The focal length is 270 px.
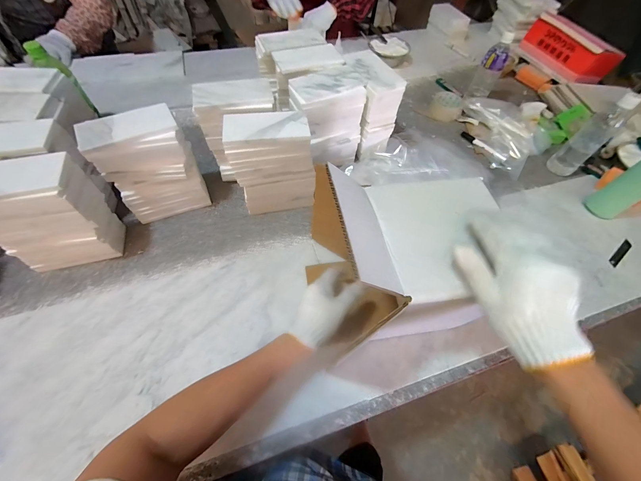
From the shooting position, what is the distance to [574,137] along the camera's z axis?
0.70 metres

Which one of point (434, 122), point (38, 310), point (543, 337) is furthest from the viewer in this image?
point (434, 122)

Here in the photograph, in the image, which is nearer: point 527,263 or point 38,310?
point 527,263

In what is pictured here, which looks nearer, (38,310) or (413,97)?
(38,310)

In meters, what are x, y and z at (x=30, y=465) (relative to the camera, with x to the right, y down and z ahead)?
(-0.400, 0.310, 0.372)

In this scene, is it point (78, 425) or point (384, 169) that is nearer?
point (78, 425)

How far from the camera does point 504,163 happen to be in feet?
2.46

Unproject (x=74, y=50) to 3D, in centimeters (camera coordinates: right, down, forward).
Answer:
(-86.6, -66.8, 95.0)

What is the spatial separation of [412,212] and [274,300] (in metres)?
0.29

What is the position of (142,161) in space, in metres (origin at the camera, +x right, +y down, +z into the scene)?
(-0.325, -0.145, 0.493)

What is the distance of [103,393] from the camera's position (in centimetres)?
42.1

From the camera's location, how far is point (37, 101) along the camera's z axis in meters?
0.49

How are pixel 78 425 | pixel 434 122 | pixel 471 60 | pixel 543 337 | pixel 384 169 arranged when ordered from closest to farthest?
pixel 543 337
pixel 78 425
pixel 384 169
pixel 434 122
pixel 471 60

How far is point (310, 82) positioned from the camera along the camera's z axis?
565 mm

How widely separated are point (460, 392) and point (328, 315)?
3.525ft

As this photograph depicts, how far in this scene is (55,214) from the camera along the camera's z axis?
421 millimetres

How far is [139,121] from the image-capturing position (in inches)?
18.42

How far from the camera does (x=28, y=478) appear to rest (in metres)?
0.37

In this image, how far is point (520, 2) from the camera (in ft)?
3.56

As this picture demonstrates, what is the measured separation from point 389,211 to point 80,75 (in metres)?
1.05

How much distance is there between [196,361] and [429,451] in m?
1.08

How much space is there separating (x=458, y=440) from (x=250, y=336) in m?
1.10

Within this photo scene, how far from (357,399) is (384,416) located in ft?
2.52
